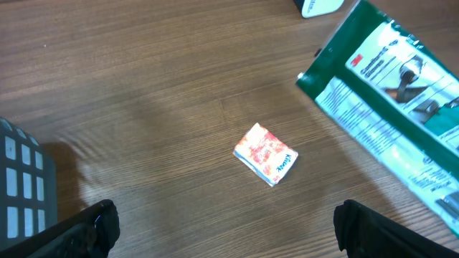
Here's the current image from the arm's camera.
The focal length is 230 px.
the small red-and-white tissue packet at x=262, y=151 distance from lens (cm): 31.4
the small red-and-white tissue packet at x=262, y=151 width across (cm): 7.4
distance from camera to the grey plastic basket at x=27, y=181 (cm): 24.7
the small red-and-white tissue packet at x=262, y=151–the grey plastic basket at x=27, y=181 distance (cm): 27.0
